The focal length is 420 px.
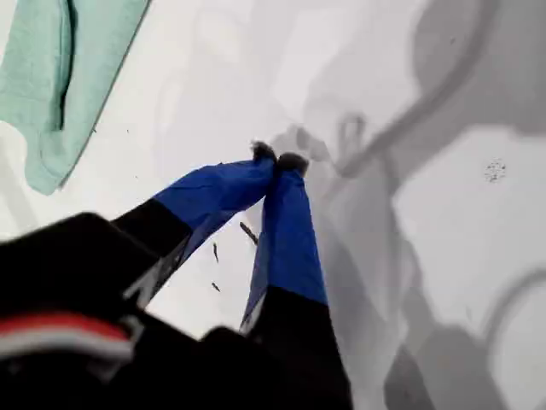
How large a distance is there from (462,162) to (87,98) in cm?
22.7

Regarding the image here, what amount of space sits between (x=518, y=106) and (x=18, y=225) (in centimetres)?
37.2

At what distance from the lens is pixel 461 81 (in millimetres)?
144

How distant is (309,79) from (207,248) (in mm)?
103

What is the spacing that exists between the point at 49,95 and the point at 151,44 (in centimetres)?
10.4

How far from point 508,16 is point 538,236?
2.83 inches

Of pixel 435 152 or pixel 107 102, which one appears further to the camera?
pixel 107 102

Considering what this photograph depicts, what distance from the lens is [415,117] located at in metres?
0.155

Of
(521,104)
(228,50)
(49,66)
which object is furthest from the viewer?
(49,66)

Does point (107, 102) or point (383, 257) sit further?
point (107, 102)

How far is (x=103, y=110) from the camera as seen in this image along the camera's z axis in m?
0.266

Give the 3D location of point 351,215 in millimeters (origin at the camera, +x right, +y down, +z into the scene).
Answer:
(34, 4, 175)

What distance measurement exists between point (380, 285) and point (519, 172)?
6.6cm

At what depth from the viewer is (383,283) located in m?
0.172

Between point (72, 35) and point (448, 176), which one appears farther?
point (72, 35)

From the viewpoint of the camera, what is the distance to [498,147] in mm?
142

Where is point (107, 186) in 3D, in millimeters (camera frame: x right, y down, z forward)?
(-105, -12, 273)

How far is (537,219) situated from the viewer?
0.140m

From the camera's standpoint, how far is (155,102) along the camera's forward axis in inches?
9.17

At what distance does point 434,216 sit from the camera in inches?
6.19

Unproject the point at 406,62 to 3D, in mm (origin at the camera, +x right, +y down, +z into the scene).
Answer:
(49, -52, 153)

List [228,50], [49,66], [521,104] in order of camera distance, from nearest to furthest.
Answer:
[521,104], [228,50], [49,66]

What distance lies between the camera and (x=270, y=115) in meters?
0.187
